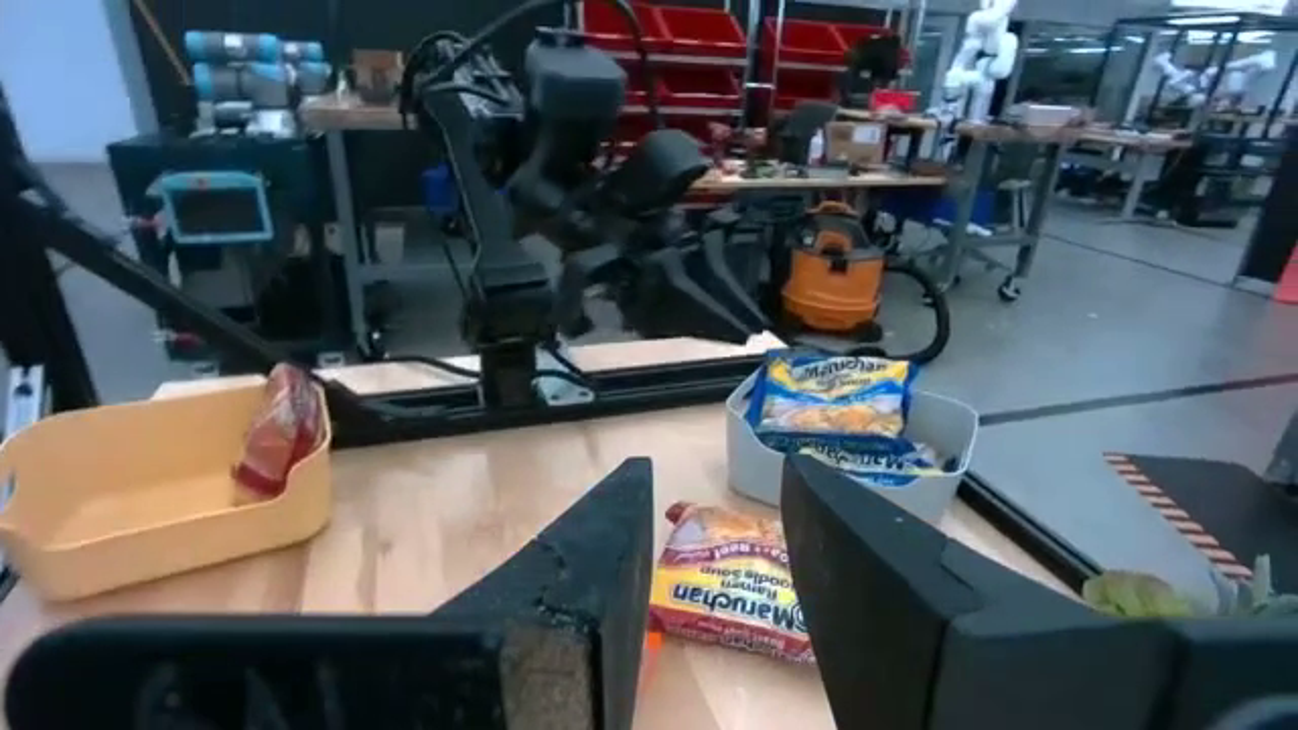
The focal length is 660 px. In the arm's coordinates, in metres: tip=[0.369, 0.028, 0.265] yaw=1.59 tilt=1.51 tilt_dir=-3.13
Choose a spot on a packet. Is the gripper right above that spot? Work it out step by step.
Packet: at (723, 601)
Where the gripper would land: below the picture
Gap right in the picture ≈ 0.037 m
Gap up in the picture ≈ 0.230 m
Picture right, in the arm's axes = (cos(yaw), sin(yaw)) = (cos(1.59), sin(1.59)) = (-0.019, 1.000)
Picture up, in the arm's axes = (-sin(yaw), cos(yaw)) = (-1.000, -0.019)
Move = gap right · picture right + gap up · picture up = 0.037 · (-0.019, 1.000) + 0.230 · (-1.000, -0.019) = (-0.231, 0.033) m
New position = tip + move = (0.369, 0.028) + (-0.231, 0.033) = (0.138, 0.061) m
Length of the move = √((-0.231)² + 0.033²) = 0.233 m
Lined up (within 0.02 m)? 0.233 ≥ 0.02, so no
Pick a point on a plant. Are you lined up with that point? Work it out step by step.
Plant: at (1124, 595)
Where the gripper would land: below the picture
Gap right in the picture ≈ 0.264 m
Gap up in the picture ≈ 0.196 m
Picture right, in the arm's axes = (cos(yaw), sin(yaw)) = (cos(1.59), sin(1.59)) = (-0.019, 1.000)
Picture up, in the arm's axes = (-sin(yaw), cos(yaw)) = (-1.000, -0.019)
Move = gap right · picture right + gap up · picture up = 0.264 · (-0.019, 1.000) + 0.196 · (-1.000, -0.019) = (-0.201, 0.260) m
New position = tip + move = (0.369, 0.028) + (-0.201, 0.260) = (0.168, 0.288) m
Length of the move = √((-0.201)² + 0.260²) = 0.329 m
Lined up (within 0.02 m)? 0.329 ≥ 0.02, so no
